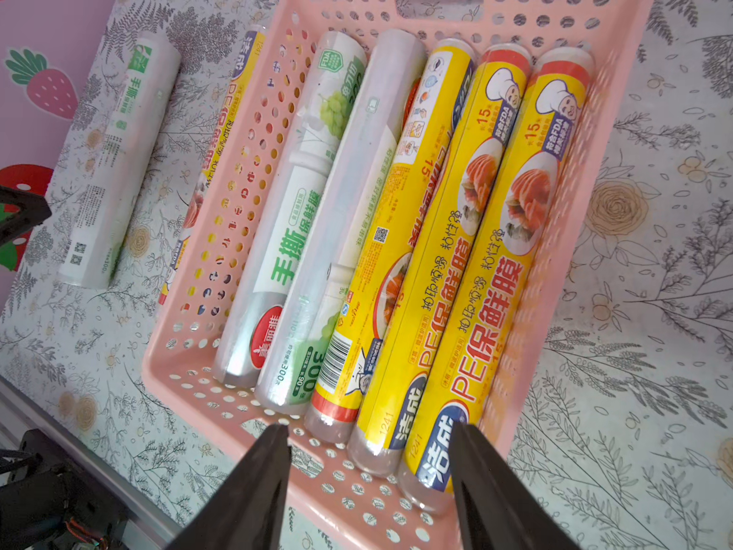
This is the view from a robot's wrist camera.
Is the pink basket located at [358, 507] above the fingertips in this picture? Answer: no
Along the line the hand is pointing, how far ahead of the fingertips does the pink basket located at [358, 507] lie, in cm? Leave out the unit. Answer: 4.6
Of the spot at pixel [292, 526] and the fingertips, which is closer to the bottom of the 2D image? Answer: the spot at pixel [292, 526]
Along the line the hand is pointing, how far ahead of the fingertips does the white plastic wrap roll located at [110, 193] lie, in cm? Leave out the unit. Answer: 30.5
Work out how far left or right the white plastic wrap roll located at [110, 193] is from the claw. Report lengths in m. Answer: 0.311 left
